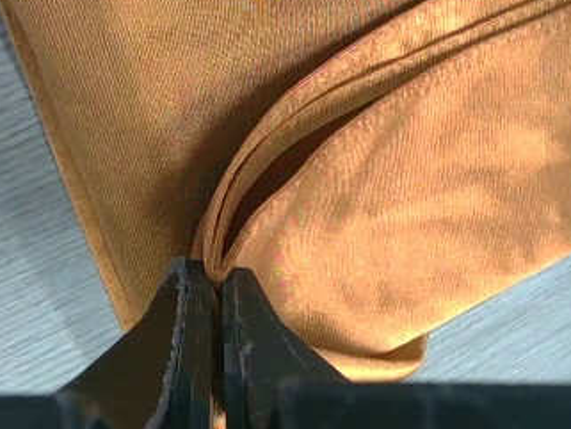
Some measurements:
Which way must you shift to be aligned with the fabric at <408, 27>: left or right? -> Right.
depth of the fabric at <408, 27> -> Around 16.9 centimeters.
